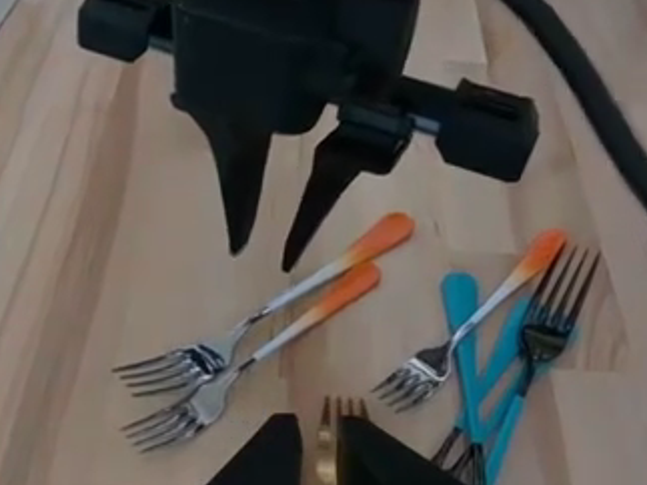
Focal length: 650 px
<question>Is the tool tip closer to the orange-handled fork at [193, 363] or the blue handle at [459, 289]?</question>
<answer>The orange-handled fork.</answer>
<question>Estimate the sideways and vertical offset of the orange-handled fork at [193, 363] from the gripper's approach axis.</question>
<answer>5.0 cm to the left, 7.6 cm down.</answer>
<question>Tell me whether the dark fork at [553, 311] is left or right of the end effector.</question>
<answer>Right.</answer>
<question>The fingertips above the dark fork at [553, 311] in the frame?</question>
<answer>No.</answer>
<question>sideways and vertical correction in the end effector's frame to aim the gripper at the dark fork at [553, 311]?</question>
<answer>14.9 cm to the right, 5.3 cm down.</answer>
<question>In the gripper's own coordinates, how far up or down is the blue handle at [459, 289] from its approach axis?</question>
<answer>4.4 cm down.</answer>
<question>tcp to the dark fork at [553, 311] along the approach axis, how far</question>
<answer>24.9 cm.</answer>
